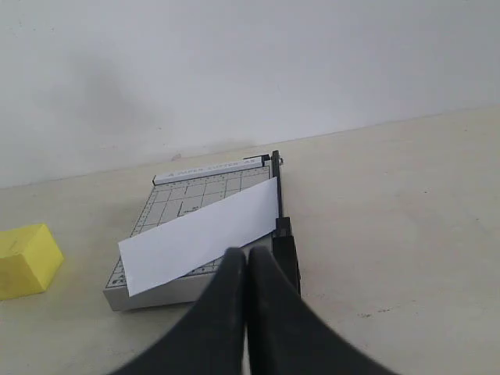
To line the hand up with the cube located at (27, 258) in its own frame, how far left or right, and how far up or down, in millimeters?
249 mm left / 178 mm down
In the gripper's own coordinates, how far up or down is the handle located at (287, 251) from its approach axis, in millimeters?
120 mm down
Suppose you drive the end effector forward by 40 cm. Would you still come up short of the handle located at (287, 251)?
no
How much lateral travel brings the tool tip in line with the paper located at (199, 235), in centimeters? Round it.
5 cm left
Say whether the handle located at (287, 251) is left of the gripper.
no
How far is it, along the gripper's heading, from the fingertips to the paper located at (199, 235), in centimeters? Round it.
28 cm
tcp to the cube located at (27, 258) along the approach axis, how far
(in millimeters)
284 mm
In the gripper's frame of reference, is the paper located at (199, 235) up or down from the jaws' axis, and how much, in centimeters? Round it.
15 cm down
